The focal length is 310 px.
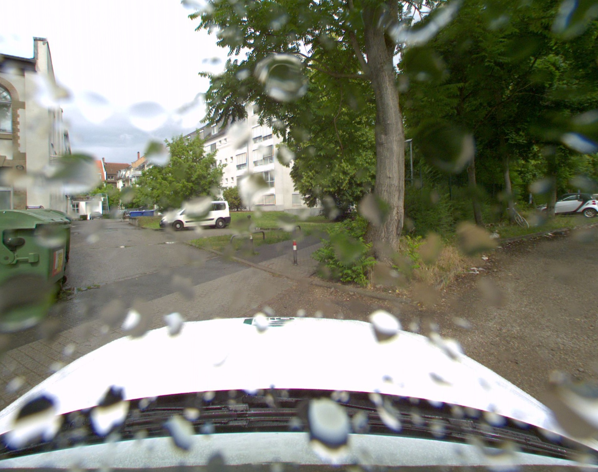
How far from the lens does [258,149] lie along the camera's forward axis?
40.0 m

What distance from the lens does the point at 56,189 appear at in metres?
16.2

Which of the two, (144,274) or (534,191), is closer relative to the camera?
(144,274)

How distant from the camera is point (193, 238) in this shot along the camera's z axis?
44.9 ft

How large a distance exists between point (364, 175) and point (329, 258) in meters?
16.3

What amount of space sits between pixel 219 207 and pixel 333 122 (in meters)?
17.1

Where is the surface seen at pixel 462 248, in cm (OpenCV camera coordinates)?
(367, 24, 769)

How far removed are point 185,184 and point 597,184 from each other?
3996 cm

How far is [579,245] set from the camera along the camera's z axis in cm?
951

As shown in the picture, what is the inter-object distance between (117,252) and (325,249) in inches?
303

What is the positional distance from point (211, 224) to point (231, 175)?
85.0 feet

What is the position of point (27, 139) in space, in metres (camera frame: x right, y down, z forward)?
(-11.39, -3.92, 11.48)

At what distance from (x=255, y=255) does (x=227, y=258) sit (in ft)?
2.53

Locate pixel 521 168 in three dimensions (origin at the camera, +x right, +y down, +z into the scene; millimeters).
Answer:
(15273, -4763, 23162)

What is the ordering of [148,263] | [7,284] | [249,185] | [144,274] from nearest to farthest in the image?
[7,284]
[144,274]
[148,263]
[249,185]

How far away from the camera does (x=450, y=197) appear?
1070 cm

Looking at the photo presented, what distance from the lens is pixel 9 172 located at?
38.7 ft

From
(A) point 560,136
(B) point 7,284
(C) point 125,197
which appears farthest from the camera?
(C) point 125,197

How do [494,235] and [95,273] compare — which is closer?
[95,273]

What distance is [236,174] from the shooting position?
4441 centimetres

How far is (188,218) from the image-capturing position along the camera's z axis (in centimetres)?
2024

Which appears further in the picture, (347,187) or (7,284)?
(347,187)

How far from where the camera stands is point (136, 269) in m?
7.06
